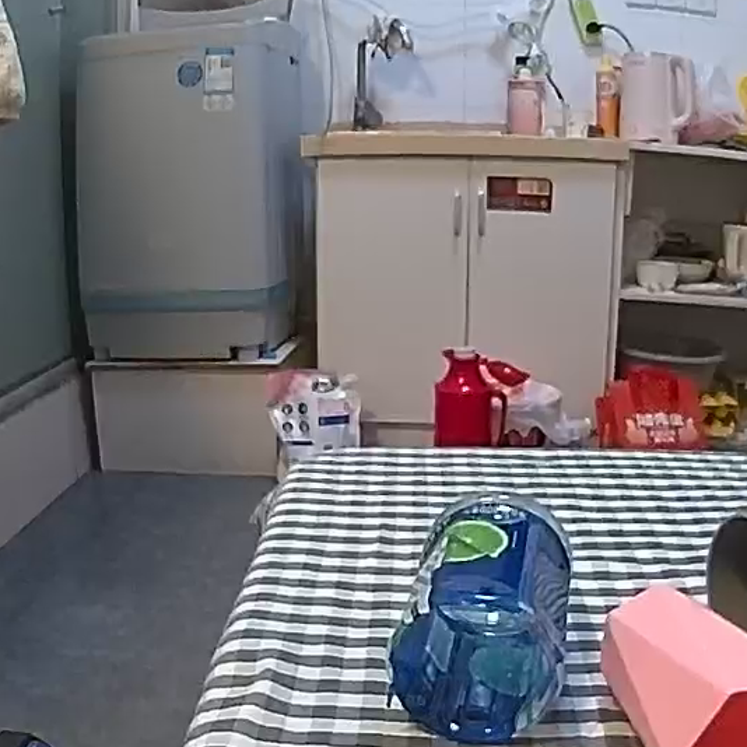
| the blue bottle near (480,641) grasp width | 0.062 m |
